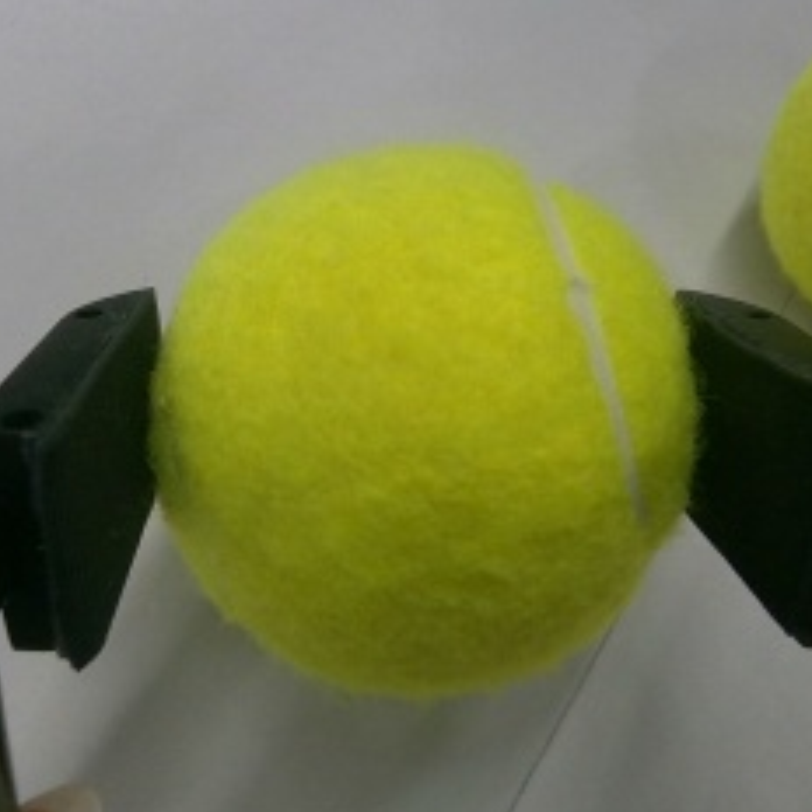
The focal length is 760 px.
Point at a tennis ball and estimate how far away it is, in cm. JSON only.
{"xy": [421, 383], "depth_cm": 6.1}
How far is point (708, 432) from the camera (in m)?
0.093
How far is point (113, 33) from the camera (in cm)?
16.5
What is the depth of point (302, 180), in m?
0.077
